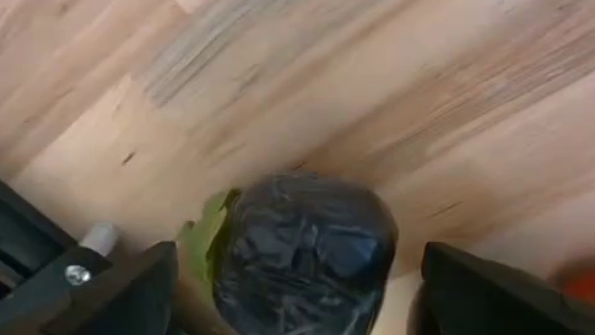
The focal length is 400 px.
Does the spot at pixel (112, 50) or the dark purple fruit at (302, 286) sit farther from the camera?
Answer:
The spot at pixel (112, 50)
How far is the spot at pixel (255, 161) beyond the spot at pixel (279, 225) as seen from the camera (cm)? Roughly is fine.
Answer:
4 centimetres
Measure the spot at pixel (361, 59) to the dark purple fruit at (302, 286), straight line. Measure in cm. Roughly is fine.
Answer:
7 centimetres
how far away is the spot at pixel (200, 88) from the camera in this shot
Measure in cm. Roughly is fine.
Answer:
13 centimetres
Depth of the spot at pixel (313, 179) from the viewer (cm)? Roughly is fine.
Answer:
12 centimetres
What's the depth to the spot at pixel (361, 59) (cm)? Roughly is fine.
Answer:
13 centimetres
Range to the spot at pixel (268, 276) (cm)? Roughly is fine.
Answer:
11 centimetres
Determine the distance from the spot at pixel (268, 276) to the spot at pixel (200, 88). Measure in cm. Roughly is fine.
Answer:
7 centimetres
